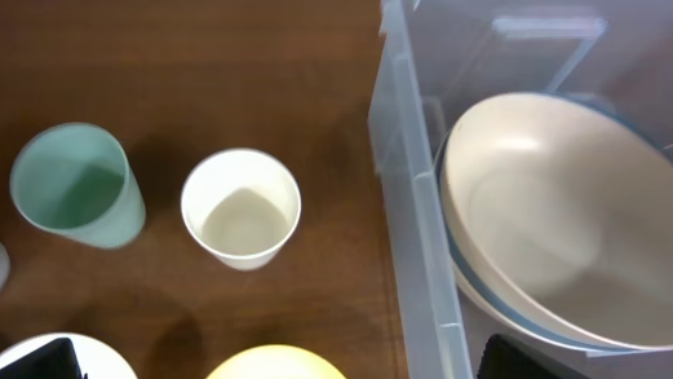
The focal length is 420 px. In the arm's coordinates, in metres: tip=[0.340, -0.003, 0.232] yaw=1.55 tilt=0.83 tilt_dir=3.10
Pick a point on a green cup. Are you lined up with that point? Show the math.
Green cup: pixel (75, 194)
Where the gripper would land if it went straight down: (274, 371)
Gap right in the picture ≈ -0.164 m
Gap up in the picture ≈ 0.130 m
Picture right, in the arm's axes = (cos(yaw), sin(yaw)) = (cos(1.55), sin(1.55)) = (0.021, 1.000)
Picture up, in the arm's axes = (-sin(yaw), cos(yaw)) = (-1.000, 0.021)
Move = gap right × picture right + gap up × picture up = -0.164 × (0.021, 1.000) + 0.130 × (-1.000, 0.021) = (-0.133, -0.161) m
Target = tip + move = (0.340, -0.003) + (-0.133, -0.161) = (0.207, -0.164) m
Length of the move = √((-0.133)² + (-0.161)²) = 0.209 m
Lined up (within 0.02 m)? 0.209 ≥ 0.02, so no
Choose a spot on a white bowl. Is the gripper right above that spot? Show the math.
White bowl: pixel (575, 202)
Where the gripper would land if it went straight down: (274, 371)
Gap right in the picture ≈ 0.263 m
Gap up in the picture ≈ 0.143 m
Picture right, in the arm's axes = (cos(yaw), sin(yaw)) = (cos(1.55), sin(1.55)) = (0.021, 1.000)
Picture up, in the arm's axes = (-sin(yaw), cos(yaw)) = (-1.000, 0.021)
Move = gap right × picture right + gap up × picture up = 0.263 × (0.021, 1.000) + 0.143 × (-1.000, 0.021) = (-0.137, 0.266) m
Target = tip + move = (0.340, -0.003) + (-0.137, 0.266) = (0.203, 0.263) m
Length of the move = √((-0.137)² + 0.266²) = 0.299 m
Lined up (within 0.02 m)? 0.299 ≥ 0.02, so no
